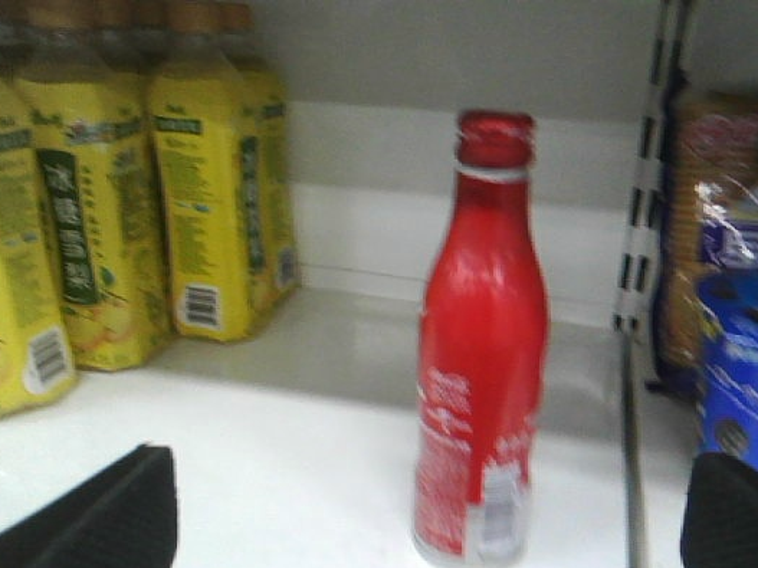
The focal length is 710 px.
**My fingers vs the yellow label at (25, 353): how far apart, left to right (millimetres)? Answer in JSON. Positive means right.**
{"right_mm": -222}

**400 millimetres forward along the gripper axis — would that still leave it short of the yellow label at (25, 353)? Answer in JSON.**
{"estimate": false}

